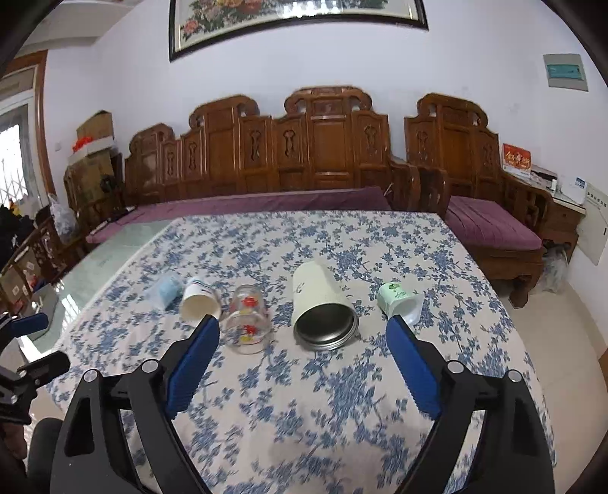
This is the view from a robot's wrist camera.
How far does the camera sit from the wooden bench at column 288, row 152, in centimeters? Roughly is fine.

approx. 132 centimeters

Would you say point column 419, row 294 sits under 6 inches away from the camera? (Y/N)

N

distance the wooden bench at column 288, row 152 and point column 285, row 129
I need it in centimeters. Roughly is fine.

approx. 15 centimeters

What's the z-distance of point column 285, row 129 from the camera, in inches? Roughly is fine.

approx. 50 inches

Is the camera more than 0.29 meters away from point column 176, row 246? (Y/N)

Y

